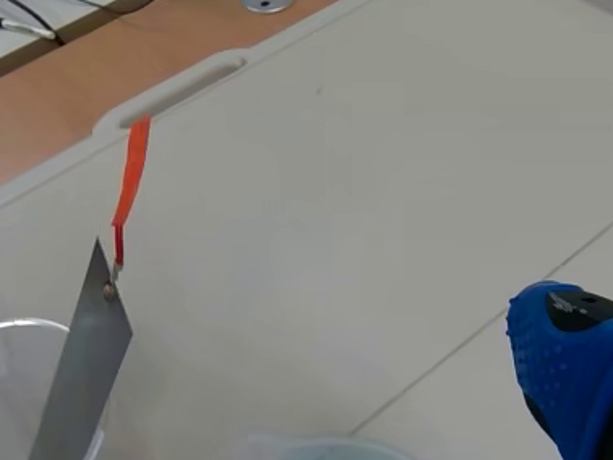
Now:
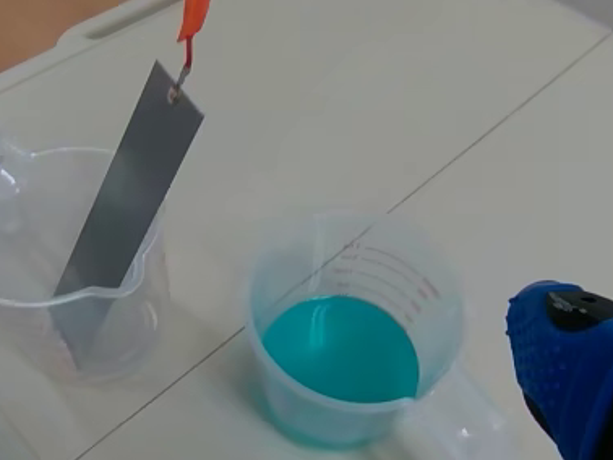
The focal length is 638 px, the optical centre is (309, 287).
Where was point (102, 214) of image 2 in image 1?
[58, 399]
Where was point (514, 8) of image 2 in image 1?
out of view
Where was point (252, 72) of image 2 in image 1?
[296, 164]
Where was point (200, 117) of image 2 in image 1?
[130, 327]
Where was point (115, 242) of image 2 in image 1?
[65, 441]
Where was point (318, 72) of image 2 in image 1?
[374, 163]
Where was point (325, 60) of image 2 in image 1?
[384, 148]
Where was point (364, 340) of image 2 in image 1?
out of view
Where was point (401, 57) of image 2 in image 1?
[479, 141]
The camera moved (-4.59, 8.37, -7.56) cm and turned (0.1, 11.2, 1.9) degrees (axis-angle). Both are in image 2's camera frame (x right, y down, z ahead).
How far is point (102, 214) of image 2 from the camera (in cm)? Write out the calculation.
In image 1: (58, 399)
Lens distortion: small
Without the rotation = (58, 399) rotated by (-0.1, -11.2, -1.9) degrees = (-96, 423)
Shift in y = 423 - 214 = 209 px
Pixels from centre = 423 - 287 = 136 px
Depth = (focal length * move down - pixels from centre * move ahead) / shift = (638 * 8.37 - 136 * (-7.56)) / 209 = (5340.06 - (-1028.16)) / 209 = 6368.22 / 209 = 30.5 cm
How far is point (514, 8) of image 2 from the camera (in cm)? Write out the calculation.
In image 1: out of view, so can't triangulate
Depth by eye ≈ 52.5 cm
